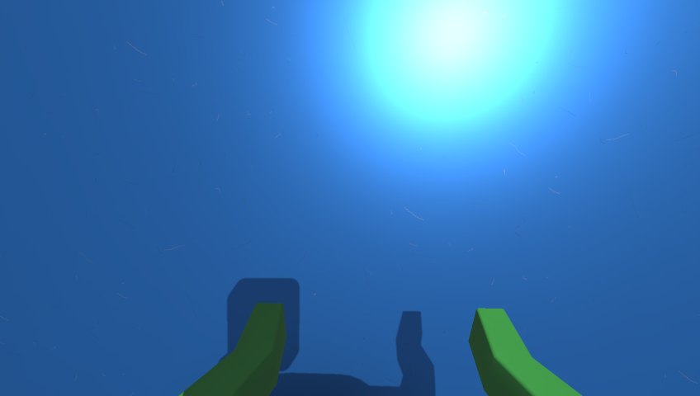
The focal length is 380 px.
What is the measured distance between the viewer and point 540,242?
0.652ft

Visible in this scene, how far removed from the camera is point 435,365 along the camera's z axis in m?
0.21

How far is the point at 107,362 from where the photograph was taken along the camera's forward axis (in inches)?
8.46

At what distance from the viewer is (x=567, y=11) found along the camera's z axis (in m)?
0.19

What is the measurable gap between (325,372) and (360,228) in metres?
0.08

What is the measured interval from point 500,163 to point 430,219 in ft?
0.15

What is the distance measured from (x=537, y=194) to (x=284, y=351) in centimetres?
16.1

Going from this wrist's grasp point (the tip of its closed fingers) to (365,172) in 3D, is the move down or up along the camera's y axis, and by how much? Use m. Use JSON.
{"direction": "up", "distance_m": 0.057}

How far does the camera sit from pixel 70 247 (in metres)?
0.21

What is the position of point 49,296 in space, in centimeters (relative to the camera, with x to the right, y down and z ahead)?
(-16.9, 5.6, 21.3)

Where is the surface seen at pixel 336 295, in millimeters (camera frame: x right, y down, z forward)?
(-7, 53, 206)

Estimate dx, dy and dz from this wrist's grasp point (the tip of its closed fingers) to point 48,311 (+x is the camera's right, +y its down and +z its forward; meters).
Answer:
(-0.181, 0.021, 0.083)

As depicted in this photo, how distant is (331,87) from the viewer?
197 millimetres

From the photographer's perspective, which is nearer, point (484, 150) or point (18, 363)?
point (484, 150)

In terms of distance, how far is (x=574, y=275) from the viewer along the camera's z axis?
0.20 m

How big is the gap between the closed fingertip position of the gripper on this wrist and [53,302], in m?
0.20

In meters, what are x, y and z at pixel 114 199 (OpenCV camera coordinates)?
(-0.129, 0.001, 0.207)

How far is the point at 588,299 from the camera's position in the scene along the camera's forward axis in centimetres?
20.0

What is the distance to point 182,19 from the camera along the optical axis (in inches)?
7.75

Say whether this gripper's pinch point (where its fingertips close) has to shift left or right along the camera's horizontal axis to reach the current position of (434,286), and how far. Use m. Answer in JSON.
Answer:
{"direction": "right", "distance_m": 0.036}

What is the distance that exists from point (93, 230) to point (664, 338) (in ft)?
1.03

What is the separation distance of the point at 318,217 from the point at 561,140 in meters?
0.13

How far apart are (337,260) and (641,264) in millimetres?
160
